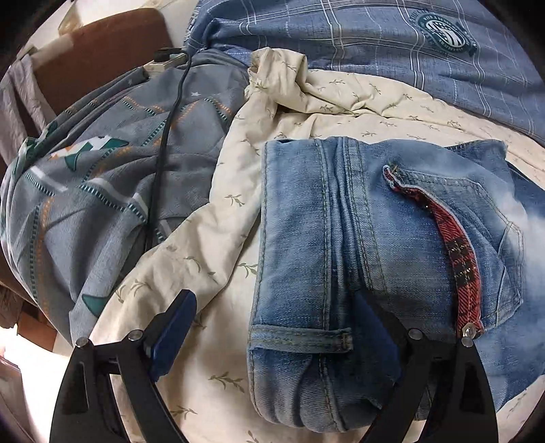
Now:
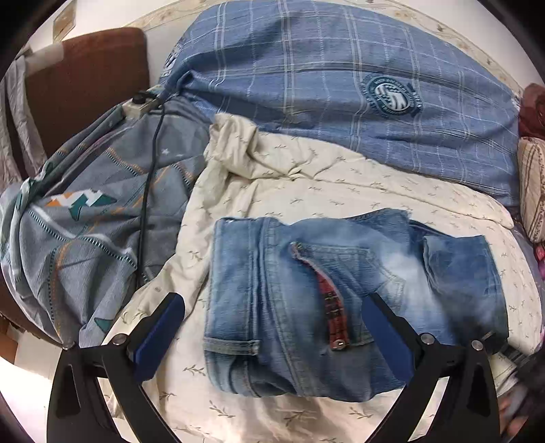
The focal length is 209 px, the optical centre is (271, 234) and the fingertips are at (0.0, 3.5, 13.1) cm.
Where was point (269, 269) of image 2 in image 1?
[357, 211]
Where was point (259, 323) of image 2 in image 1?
[348, 302]
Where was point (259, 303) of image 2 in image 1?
[345, 269]
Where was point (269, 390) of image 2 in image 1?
[363, 416]
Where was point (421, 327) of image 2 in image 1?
[537, 298]
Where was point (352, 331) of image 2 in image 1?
[486, 305]
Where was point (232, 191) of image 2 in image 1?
[283, 126]
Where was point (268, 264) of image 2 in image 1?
[355, 203]
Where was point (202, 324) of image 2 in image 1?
[246, 306]
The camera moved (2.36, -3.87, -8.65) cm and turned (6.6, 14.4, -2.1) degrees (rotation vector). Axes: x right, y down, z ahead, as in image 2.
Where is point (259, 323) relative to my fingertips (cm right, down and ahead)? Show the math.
In image 1: (348, 302)
Lens distortion: too large to triangulate
Estimated depth: about 17.2 cm
Right of the camera: about -1.1 cm
Down from the camera: about 7.9 cm
From the fingertips = (right, down, depth) - fingertips = (-1.1, 7.9, 17.2) - (0.0, 3.5, 13.1) = (-1.1, 4.4, 4.1) cm
Between the fingers? no
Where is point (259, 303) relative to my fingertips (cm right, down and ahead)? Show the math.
In image 1: (345, 269)
Lens distortion: too large to triangulate
Estimated depth: about 18.3 cm
Right of the camera: about -1.2 cm
Down from the camera: about 6.3 cm
From the fingertips = (right, down, depth) - fingertips = (-1.2, 6.3, 18.3) - (0.0, 3.5, 13.1) = (-1.2, 2.8, 5.2) cm
Between the fingers? no
